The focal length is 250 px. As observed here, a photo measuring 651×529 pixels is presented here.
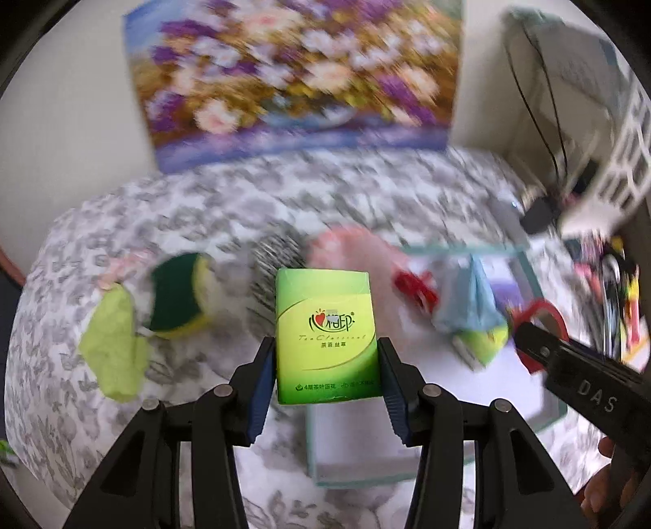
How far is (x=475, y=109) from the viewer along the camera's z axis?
38.7 centimetres

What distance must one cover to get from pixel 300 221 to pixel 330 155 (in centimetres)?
17.5

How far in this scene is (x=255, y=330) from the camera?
252mm

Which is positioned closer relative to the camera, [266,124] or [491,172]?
[266,124]

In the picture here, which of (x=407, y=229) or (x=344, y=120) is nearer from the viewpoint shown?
(x=407, y=229)

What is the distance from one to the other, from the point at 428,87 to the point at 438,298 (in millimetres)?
378

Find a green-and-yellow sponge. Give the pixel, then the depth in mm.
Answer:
[178, 300], 237 mm

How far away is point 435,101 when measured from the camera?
338 millimetres

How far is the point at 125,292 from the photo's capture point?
0.261 meters

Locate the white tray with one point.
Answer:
[529, 391]

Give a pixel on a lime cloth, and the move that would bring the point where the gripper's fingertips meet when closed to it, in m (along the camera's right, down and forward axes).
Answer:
(114, 346), offset (-0.261, 0.048, 0.090)

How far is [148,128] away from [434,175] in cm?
54.5

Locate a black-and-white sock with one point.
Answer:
(273, 264)

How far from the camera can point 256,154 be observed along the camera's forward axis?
0.413 m

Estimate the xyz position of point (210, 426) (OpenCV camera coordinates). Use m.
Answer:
(-0.033, 0.042, 0.057)

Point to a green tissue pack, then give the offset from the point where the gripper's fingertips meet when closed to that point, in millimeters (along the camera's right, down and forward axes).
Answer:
[327, 334], offset (2, -11, -23)

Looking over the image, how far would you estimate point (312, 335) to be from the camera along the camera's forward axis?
106 millimetres

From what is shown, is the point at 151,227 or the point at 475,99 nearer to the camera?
the point at 151,227

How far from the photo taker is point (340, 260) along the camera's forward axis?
0.772 ft

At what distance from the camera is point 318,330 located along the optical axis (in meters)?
0.108

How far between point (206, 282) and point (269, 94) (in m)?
0.321

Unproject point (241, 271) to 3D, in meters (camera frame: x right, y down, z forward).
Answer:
(-0.100, -0.010, 0.289)
